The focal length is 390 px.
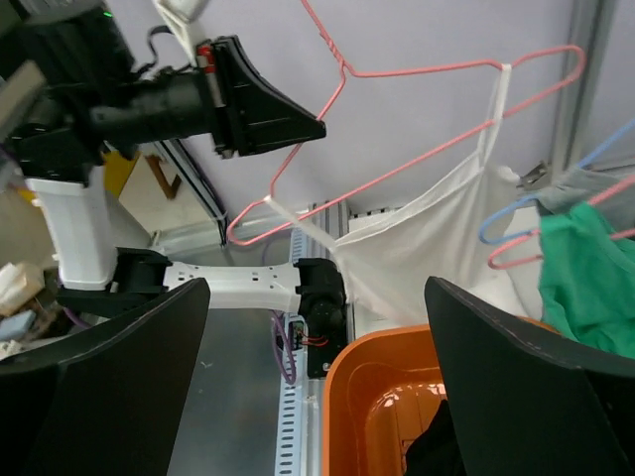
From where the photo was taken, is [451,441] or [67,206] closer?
[67,206]

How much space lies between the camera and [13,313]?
44.66 inches

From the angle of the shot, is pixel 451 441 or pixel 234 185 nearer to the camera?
pixel 451 441

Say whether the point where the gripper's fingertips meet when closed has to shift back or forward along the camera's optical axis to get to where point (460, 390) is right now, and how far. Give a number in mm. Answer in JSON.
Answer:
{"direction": "back", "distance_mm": 35}

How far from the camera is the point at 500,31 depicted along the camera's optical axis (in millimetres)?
602

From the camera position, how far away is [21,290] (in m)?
1.134

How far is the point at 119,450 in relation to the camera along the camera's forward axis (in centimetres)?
8.5

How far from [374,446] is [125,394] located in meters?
0.512

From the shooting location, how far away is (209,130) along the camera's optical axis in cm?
35.3

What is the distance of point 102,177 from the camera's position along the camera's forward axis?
0.422m

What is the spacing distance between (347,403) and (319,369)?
0.496 feet

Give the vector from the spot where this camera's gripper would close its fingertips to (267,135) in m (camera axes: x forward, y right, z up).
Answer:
(0.216, -0.047, 0.119)

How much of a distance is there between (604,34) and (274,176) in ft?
1.922

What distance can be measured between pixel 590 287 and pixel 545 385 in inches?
14.57

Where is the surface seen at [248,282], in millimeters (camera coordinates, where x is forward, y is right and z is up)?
(561, -102, -57)

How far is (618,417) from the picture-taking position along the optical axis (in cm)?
5.5

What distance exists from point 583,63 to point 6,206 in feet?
5.459

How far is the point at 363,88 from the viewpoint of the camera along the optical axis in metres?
0.680

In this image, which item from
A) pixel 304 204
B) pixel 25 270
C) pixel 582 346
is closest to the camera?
pixel 582 346

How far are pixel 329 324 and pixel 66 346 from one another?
0.553 meters

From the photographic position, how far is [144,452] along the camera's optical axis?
97 mm

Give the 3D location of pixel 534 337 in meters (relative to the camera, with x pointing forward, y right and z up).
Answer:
(0.087, 0.049, -0.022)

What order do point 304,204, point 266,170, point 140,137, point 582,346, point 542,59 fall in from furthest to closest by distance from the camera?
point 304,204, point 266,170, point 542,59, point 140,137, point 582,346

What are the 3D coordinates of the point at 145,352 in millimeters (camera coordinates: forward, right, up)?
(97, -44, -28)

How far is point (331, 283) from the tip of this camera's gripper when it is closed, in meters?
0.441

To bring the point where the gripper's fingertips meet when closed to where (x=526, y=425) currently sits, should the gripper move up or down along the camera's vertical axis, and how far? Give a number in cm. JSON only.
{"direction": "down", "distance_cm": 2.0}

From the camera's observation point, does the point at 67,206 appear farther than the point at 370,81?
No
